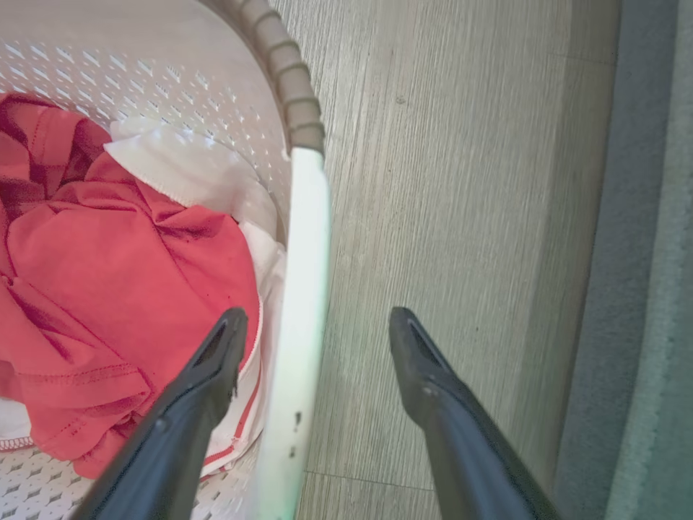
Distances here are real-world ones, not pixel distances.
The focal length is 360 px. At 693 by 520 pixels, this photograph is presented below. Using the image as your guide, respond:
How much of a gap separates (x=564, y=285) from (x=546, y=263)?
19 mm

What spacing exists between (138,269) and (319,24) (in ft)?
0.739

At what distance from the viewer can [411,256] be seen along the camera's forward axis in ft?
0.851

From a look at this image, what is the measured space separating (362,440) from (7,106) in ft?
0.968

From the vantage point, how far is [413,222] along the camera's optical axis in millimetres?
261

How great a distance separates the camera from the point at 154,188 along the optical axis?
0.187 metres

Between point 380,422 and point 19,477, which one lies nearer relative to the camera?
point 19,477

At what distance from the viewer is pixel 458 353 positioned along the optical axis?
255 mm

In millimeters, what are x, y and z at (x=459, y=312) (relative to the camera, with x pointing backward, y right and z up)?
(-257, 78, -37)

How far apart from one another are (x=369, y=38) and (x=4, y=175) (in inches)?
10.13

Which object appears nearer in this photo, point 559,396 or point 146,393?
point 146,393

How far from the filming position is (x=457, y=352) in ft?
0.837

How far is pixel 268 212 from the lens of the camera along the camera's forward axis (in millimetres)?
201

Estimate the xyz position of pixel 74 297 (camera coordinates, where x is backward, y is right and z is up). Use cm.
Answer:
(-17.7, -14.6, -2.0)

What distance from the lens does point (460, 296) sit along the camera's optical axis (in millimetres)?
258

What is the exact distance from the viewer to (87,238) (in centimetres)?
18.4

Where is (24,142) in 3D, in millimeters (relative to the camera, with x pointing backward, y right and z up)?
(-178, -179, 65)

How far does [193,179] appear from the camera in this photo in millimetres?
189

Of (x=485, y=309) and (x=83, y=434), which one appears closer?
(x=83, y=434)

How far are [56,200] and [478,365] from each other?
0.959 ft

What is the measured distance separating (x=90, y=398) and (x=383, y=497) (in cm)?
19.9
